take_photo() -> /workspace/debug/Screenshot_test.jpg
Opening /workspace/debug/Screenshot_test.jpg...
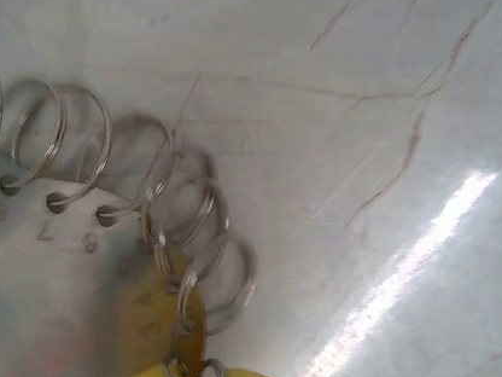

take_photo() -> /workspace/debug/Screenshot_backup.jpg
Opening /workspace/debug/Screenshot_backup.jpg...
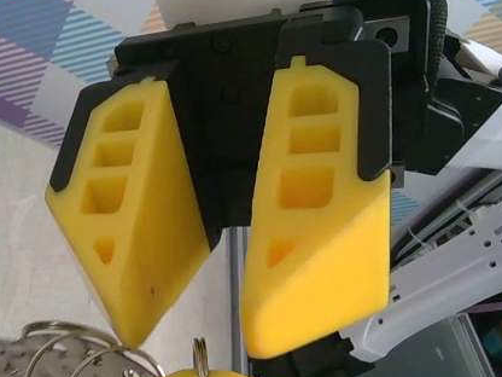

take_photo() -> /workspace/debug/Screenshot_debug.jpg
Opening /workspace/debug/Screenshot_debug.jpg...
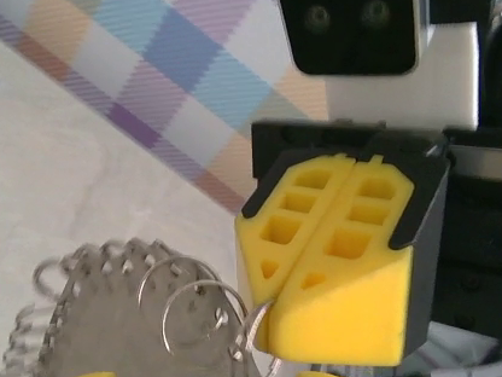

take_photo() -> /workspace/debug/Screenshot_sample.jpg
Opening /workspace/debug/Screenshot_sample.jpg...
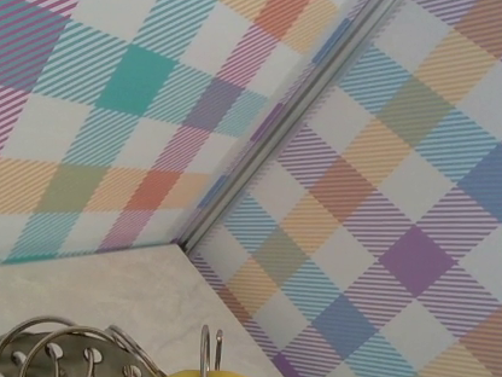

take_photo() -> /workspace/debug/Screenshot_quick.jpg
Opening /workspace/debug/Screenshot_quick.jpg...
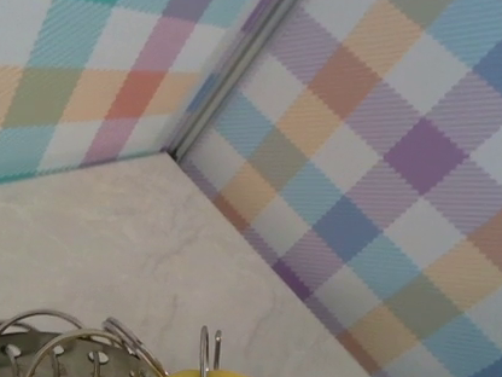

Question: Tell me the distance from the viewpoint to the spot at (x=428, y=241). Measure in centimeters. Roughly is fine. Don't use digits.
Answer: seventy-nine centimetres

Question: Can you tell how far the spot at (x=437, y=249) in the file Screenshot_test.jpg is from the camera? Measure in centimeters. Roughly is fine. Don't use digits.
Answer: eleven centimetres

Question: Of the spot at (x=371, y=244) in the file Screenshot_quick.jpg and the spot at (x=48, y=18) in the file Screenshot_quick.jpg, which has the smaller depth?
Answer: the spot at (x=48, y=18) in the file Screenshot_quick.jpg

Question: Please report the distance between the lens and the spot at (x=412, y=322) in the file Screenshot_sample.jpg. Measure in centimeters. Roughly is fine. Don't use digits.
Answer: eighty-one centimetres

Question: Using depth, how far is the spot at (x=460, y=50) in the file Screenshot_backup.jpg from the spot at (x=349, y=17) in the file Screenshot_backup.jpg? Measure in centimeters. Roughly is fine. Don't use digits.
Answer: seventeen centimetres

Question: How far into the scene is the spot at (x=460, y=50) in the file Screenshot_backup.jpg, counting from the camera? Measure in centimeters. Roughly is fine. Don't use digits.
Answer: twenty-six centimetres

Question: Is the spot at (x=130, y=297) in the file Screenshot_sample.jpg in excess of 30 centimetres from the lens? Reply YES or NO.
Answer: YES

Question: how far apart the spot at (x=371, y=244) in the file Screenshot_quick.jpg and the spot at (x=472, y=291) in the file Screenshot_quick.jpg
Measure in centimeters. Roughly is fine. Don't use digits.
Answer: seventeen centimetres

